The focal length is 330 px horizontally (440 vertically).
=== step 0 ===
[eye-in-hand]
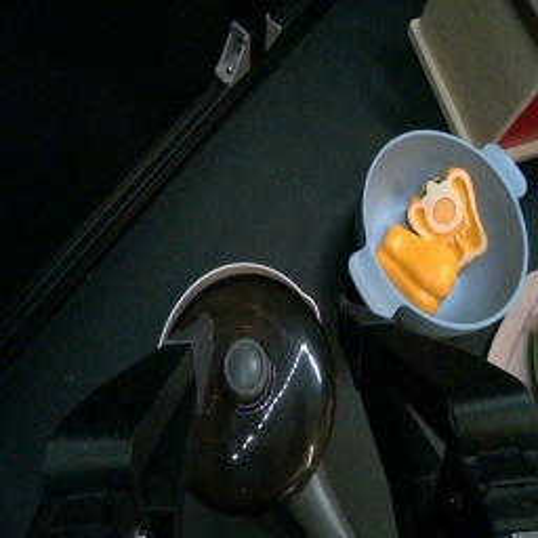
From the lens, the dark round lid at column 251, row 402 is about 0.181 m away.
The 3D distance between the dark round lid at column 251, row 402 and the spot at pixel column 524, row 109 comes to 0.279 m.
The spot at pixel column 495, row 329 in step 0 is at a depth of 0.262 m.
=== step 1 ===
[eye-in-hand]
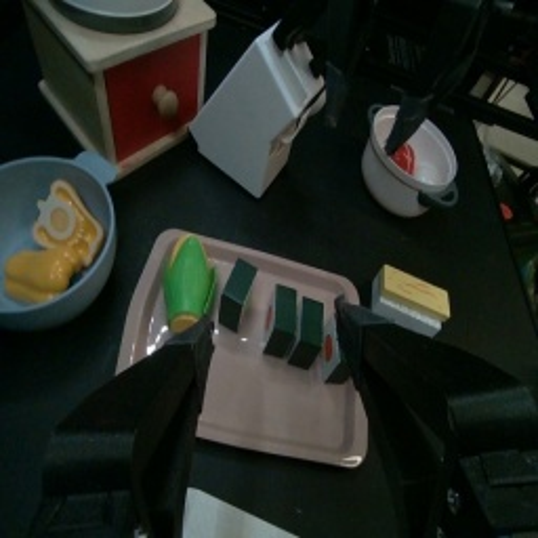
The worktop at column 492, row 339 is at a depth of 0.372 m.
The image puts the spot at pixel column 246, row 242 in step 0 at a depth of 0.273 m.
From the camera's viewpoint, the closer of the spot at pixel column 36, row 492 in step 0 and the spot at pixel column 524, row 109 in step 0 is the spot at pixel column 36, row 492 in step 0.
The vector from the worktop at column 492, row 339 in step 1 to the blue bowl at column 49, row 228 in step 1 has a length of 0.465 m.
